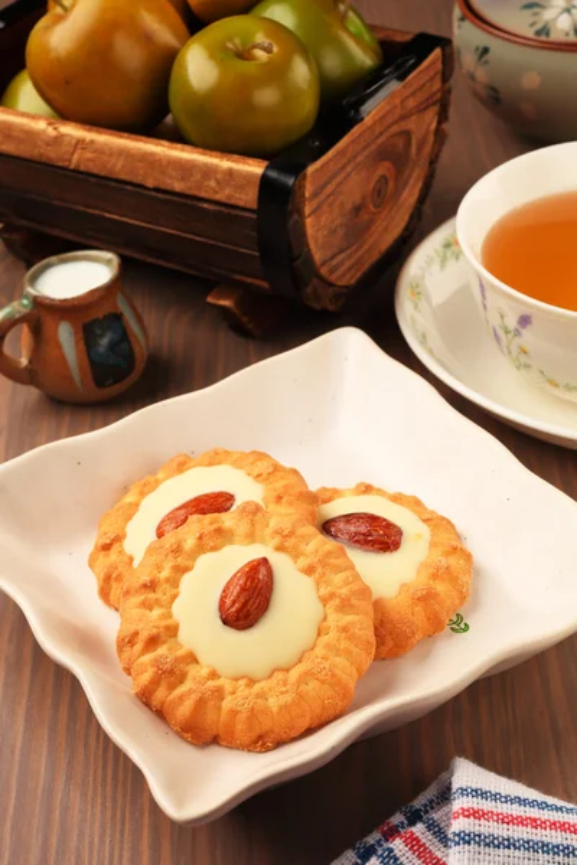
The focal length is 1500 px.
Along the camera's viewing axis, the green apple located at (244, 87) is 502 mm out.
The camera is separated from the white chocolate filling located at (260, 637) by 410 mm.
When point (0, 69) and the cookie located at (247, 627) are compared by distance to the camera, the closer is the cookie located at (247, 627).
The distance between the lens and the whole almond located at (365, 532) is 442 mm.
The distance between the camera and point (243, 600) comes out to 412 mm.
